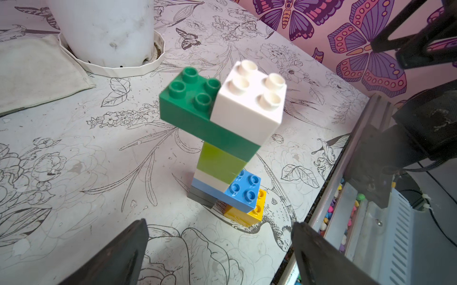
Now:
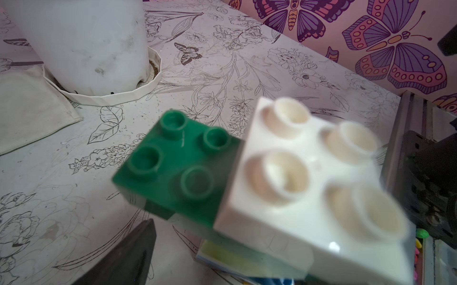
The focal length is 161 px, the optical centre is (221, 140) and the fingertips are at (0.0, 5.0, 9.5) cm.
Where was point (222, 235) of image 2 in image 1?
[213, 123]
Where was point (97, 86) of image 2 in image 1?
[109, 59]
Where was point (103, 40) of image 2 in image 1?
[120, 18]
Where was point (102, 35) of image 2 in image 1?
[120, 14]
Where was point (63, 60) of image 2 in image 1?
[83, 32]
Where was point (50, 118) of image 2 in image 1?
[68, 82]
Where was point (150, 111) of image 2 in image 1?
[153, 86]
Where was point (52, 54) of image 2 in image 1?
[74, 26]
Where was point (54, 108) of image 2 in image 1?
[71, 74]
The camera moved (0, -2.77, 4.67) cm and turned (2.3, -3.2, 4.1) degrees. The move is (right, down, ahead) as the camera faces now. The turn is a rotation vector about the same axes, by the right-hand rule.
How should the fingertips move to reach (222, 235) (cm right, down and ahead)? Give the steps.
Match in image 1: (213, 123)
Lens distortion: small
Without the rotation = (213, 123) rotated by (-2.3, 3.2, -4.1) degrees = (221, 130)
Parallax in y = 130 − 235 = -105 px
Pixels from centre = 130 − 140 = -10 px
Depth = (focal length × move down − pixels from centre × move ahead) ÷ parallax = (161 × (-2.77) − (-10) × 4.67) ÷ (-105) = (-445.97 − (-46.7)) ÷ (-105) = -399.27 ÷ (-105) = 3.8 cm
Right of the camera = (x − centre x) × depth ÷ focal length = (222 − 221) × 3.8 ÷ 161 = 0.0 cm
Down from the camera = (y − centre y) × depth ÷ focal length = (235 − 140) × 3.8 ÷ 161 = 2.2 cm
From the fingertips = (right, down, depth) − fingertips = (0.0, 2.2, 3.8) − (0.0, 5.0, 9.5) = (0.0, -2.8, -5.7) cm
Would the fingertips close on that exact spot? no
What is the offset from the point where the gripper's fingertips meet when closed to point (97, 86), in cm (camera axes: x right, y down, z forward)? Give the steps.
Match in image 1: (109, 59)
Lens distortion: small
Without the rotation = (109, 59) rotated by (-2.3, 3.2, -4.1) degrees = (119, 77)
Parallax in x = 119 − 97 = 22 px
Pixels from centre = 119 − 221 = -102 px
Depth = (focal length × move right − pixels from centre × move ahead) ÷ parallax = (161 × 0 − (-102) × 4.67) ÷ 22 = (0 − (-476.34)) ÷ 22 = 476.34 ÷ 22 = 21.7 cm
Right of the camera ≈ -16.8 cm
Down from the camera ≈ -6.8 cm
From the fingertips = (right, down, depth) − fingertips = (-16.8, -6.8, 21.7) − (0.0, 5.0, 9.5) = (-16.8, -11.8, 12.2) cm
Would the fingertips close on that exact spot? no
